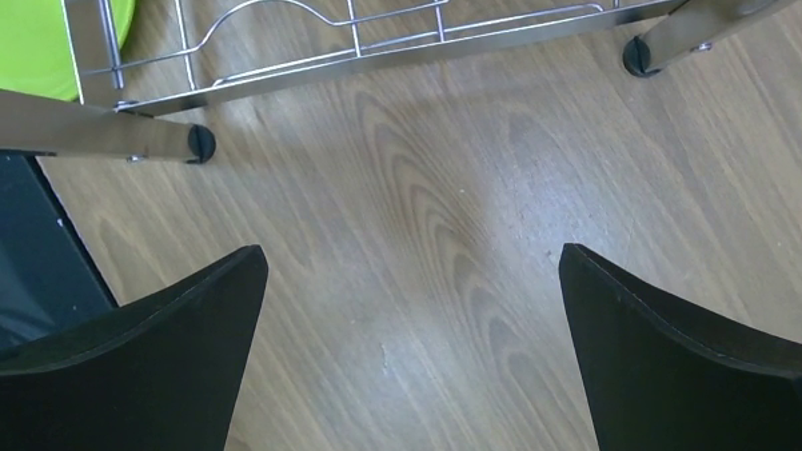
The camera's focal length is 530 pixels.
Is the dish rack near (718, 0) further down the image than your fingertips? No.
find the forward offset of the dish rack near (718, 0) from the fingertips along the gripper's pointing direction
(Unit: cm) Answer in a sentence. The forward offset of the dish rack near (718, 0) from the gripper's fingertips along the gripper's pointing direction is 9.8 cm.
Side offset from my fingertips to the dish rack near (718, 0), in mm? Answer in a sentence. Laterally, the dish rack near (718, 0) lies away from the gripper tips by 115 mm to the right.
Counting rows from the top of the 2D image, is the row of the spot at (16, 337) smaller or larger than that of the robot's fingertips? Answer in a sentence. The row number is larger for the spot at (16, 337).
